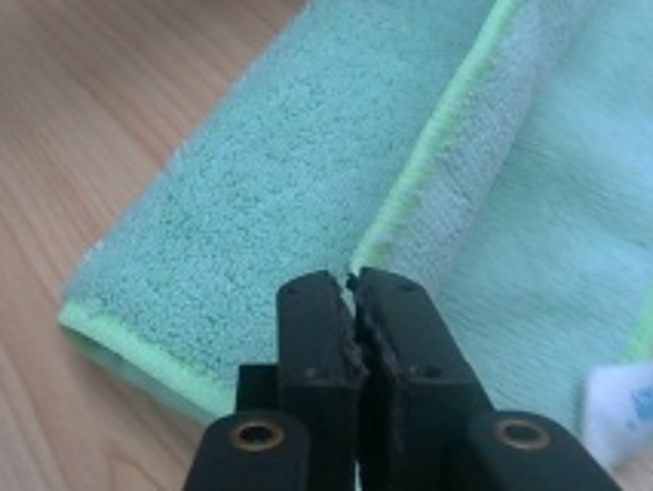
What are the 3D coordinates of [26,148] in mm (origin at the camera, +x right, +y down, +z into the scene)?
(-100, -32, 217)

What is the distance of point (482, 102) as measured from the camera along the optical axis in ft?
0.574

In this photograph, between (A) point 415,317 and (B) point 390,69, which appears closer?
(A) point 415,317

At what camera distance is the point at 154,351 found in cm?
16.5

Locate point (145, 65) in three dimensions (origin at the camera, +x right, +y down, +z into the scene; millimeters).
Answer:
(-63, -62, 233)

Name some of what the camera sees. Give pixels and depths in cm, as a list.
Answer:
- white label [645, 394]: 15.7 cm
- towel [495, 164]: 17.8 cm

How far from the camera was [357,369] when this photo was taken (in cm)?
8.2

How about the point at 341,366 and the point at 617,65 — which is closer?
the point at 341,366

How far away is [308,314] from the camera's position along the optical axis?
9.2 centimetres

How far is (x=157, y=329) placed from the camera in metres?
0.169

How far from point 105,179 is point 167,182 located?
24 mm

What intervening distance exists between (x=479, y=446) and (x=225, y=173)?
143mm

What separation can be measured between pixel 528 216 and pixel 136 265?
10.6cm

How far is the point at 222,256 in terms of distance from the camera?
0.182 metres

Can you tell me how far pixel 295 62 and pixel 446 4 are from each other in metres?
0.054

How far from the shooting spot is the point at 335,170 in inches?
7.73

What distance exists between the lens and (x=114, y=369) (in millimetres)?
171

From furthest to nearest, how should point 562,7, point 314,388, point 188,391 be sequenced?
1. point 562,7
2. point 188,391
3. point 314,388
